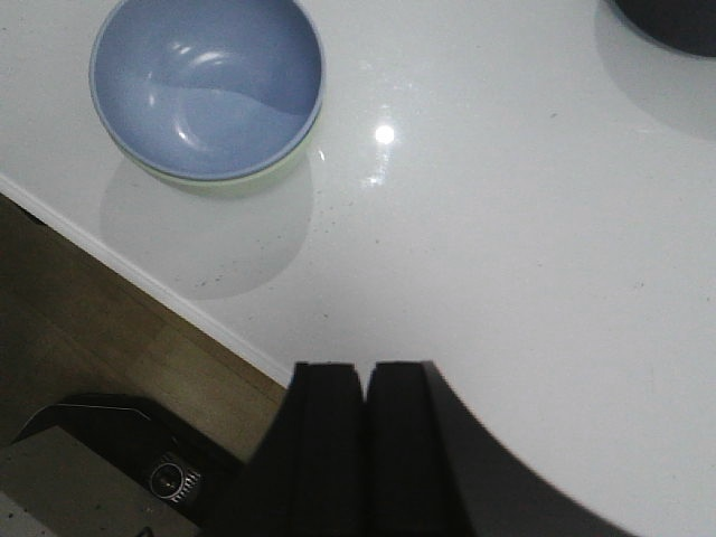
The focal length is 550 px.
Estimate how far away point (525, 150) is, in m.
0.399
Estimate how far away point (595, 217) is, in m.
0.383
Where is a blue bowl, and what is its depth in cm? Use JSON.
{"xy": [207, 86], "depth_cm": 37.7}
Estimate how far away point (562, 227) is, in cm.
37.9
